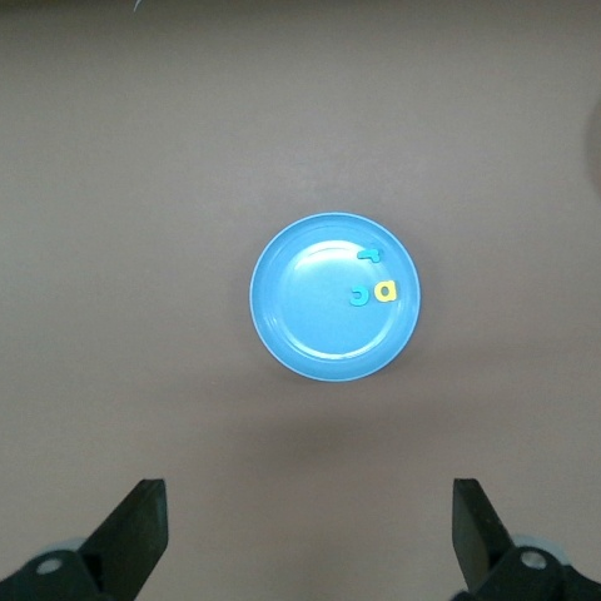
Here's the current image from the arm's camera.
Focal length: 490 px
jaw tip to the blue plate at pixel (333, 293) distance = 16.8 in.
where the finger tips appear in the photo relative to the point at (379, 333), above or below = Below.
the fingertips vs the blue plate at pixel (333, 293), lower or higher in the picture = Lower.
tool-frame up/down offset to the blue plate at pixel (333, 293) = Up by 1.6 in.
